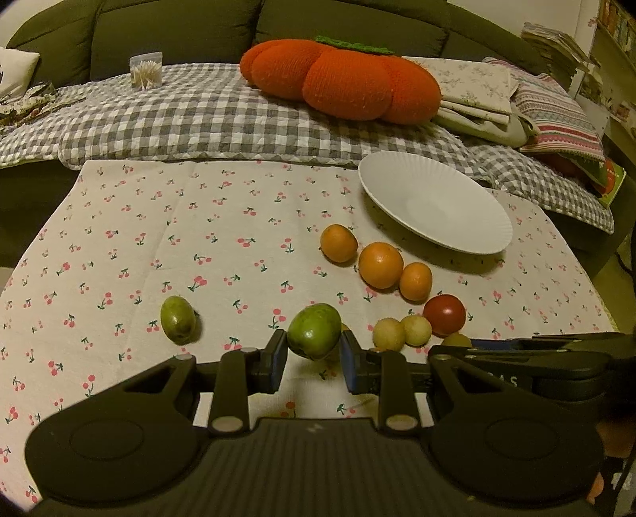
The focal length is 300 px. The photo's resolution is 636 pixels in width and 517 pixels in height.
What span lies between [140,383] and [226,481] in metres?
0.049

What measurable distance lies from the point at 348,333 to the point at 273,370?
5.2 centimetres

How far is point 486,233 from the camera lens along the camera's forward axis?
12.87 inches

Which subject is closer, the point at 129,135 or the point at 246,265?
the point at 246,265

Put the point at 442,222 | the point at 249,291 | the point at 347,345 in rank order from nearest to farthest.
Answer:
the point at 347,345 → the point at 249,291 → the point at 442,222

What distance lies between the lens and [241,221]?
30.4 cm

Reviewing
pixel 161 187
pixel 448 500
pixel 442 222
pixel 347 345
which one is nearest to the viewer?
pixel 448 500

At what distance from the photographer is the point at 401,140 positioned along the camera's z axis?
0.431 m

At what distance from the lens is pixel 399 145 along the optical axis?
425 millimetres

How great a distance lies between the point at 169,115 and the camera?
355 millimetres

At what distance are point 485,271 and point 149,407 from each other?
0.350 metres

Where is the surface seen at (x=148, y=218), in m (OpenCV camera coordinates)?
(-0.184, -0.055, 0.287)

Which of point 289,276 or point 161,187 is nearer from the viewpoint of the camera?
point 289,276

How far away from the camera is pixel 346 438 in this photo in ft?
0.184

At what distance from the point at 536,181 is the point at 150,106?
73.4 centimetres

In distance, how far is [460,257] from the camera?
32.2 cm

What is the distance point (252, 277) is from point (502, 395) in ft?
0.730

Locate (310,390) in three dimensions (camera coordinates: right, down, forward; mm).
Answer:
(-3, 85, 193)

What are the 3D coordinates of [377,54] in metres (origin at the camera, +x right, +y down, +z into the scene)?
(0.108, -0.366, 0.405)

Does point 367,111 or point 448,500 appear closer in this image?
point 448,500

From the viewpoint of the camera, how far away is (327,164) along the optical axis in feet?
1.312

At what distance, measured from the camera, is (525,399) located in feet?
0.194
